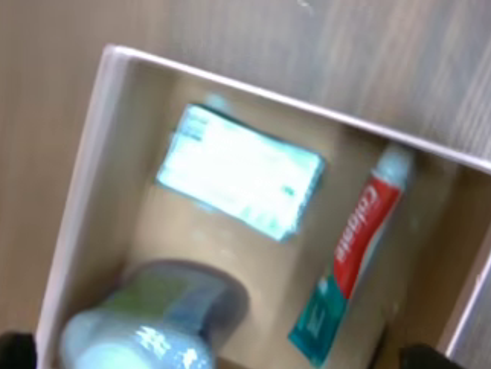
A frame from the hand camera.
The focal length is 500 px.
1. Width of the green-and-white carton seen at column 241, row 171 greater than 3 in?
No.
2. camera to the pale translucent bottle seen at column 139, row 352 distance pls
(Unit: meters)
The depth is 0.237 m.
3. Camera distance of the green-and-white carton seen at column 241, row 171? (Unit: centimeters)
Its depth is about 29.3 cm.
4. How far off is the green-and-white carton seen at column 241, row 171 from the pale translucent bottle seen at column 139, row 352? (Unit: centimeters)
Somewhere around 11.7 cm.
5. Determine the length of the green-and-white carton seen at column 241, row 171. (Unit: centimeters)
Around 9.0 cm, longest side.
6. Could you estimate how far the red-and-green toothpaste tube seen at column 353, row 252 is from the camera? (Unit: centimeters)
It's roughly 31.0 cm from the lens.
